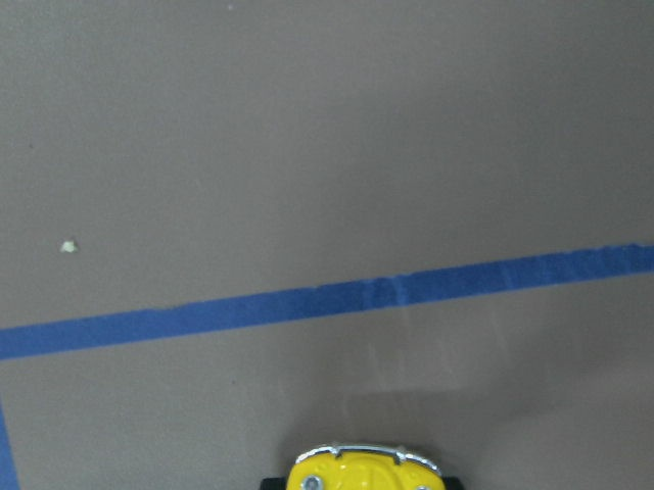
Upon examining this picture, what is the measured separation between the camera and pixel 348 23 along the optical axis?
0.144m

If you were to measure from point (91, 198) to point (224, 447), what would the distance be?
0.303ft

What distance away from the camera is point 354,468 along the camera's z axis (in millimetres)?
149

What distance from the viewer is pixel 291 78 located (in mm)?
146

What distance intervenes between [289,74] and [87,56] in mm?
63

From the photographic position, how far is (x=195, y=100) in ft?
0.482

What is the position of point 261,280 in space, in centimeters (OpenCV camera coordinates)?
(-2.1, 1.1, 15.3)

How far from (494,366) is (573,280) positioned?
3.8 cm

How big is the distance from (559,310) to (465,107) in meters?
0.072

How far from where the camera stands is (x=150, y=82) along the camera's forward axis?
14.6cm

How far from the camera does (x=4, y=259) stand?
0.499 ft

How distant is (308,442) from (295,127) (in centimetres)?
10.3

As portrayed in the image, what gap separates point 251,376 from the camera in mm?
156

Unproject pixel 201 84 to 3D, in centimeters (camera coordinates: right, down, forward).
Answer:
(-3.9, -5.0, 14.6)

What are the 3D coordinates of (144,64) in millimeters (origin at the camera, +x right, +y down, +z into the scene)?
(-56, -56, 146)

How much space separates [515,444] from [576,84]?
118 millimetres

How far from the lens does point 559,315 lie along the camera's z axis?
0.503ft

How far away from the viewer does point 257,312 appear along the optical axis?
154mm
